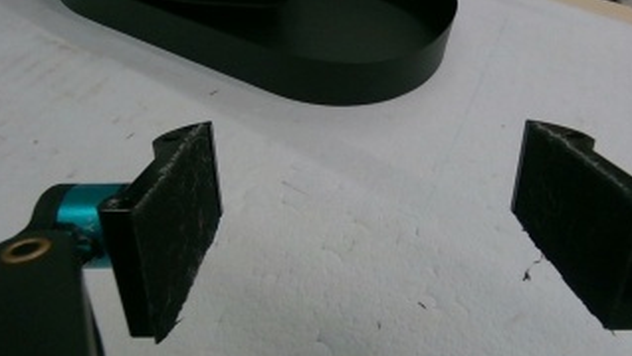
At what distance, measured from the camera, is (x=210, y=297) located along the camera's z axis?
0.549 feet

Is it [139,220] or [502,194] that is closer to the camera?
[139,220]

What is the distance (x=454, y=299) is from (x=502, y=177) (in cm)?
7.5

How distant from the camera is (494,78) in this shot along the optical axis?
263 millimetres

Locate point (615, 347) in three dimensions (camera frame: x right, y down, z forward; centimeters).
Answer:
(11.4, 6.4, 15.9)

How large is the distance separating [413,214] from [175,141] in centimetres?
12.6

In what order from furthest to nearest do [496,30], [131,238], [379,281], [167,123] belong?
[496,30], [167,123], [379,281], [131,238]

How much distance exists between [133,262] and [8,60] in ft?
0.815

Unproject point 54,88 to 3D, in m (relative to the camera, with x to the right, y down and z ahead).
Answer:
(-0.144, -0.050, 0.241)

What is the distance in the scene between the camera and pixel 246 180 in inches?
8.03

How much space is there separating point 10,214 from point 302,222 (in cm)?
12.5

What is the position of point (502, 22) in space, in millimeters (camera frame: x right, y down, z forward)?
(136, -113, 305)

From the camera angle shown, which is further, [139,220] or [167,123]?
[167,123]

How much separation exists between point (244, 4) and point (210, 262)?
17.0 cm

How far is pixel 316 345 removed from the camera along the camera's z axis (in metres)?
0.157

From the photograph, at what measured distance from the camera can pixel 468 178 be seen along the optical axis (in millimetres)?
210

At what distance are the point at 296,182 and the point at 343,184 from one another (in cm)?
2.3

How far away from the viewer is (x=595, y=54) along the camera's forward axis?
285 millimetres

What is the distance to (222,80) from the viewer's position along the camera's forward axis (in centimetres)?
25.0

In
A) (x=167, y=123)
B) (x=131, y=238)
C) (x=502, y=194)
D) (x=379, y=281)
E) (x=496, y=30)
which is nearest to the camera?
(x=131, y=238)

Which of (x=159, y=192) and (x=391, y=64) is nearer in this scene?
(x=159, y=192)

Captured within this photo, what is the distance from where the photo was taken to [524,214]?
0.108m

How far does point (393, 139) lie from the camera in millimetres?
225
